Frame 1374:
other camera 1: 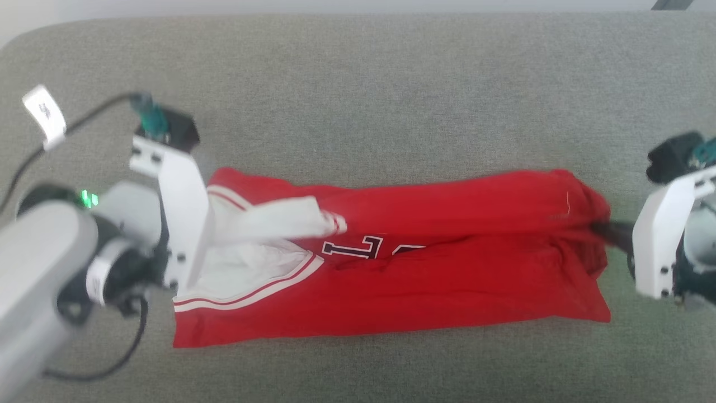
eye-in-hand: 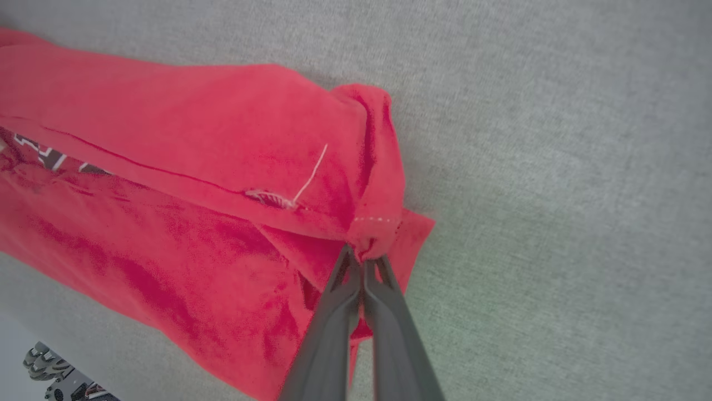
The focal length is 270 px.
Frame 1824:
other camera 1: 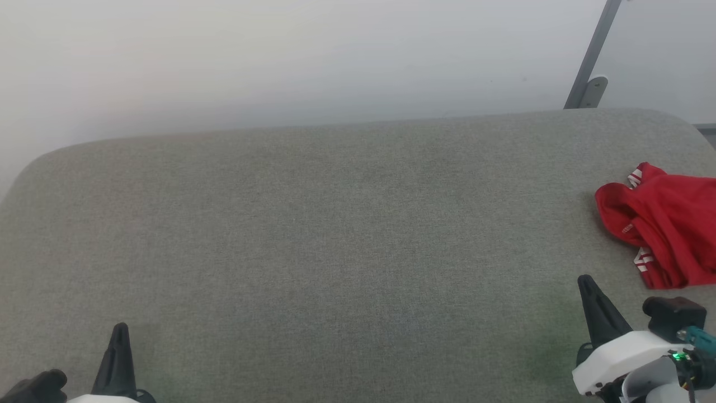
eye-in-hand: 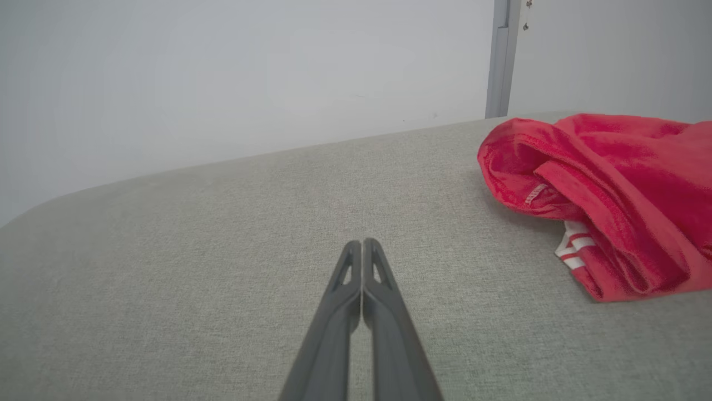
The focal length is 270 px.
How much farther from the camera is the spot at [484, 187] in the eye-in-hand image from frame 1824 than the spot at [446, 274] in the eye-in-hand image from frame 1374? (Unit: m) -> 0.130 meters
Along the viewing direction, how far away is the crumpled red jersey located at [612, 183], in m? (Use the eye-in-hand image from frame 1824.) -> 0.156 meters
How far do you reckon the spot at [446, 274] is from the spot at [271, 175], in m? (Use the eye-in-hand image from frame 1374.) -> 0.101 meters
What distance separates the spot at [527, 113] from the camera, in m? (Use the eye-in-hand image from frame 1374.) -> 0.132 meters
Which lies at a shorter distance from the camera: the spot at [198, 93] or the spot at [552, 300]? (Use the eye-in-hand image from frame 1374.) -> the spot at [552, 300]
